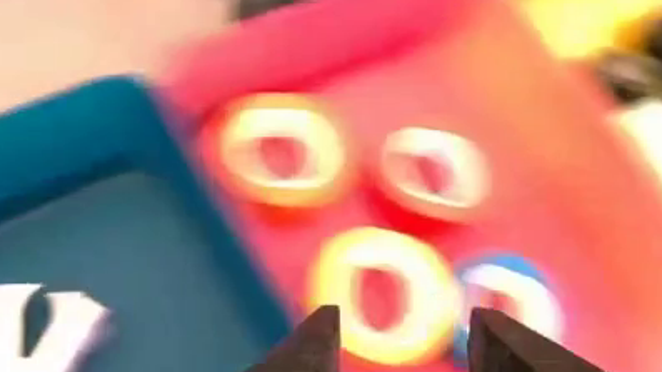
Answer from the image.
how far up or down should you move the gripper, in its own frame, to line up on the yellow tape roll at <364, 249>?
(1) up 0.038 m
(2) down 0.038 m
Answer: (2) down 0.038 m
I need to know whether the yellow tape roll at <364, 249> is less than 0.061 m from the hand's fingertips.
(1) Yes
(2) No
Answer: (2) No
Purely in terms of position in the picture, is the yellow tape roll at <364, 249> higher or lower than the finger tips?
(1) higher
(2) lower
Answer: (1) higher
